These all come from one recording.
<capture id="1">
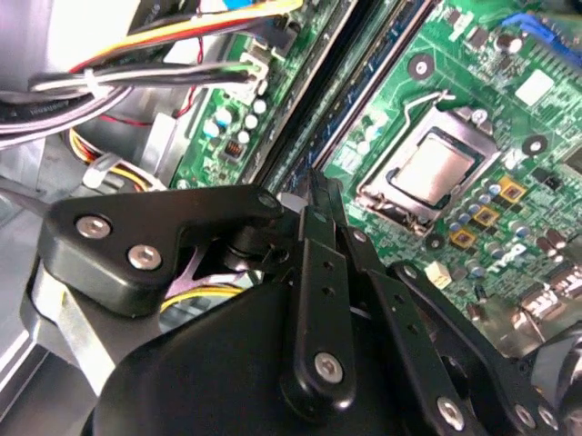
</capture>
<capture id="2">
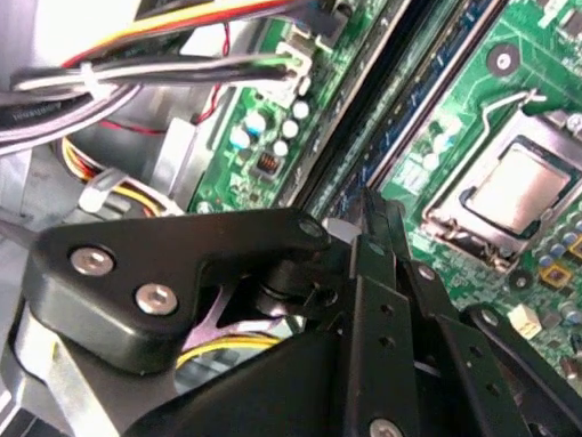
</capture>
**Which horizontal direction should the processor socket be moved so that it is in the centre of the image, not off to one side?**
Left

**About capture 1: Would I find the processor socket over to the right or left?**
Right

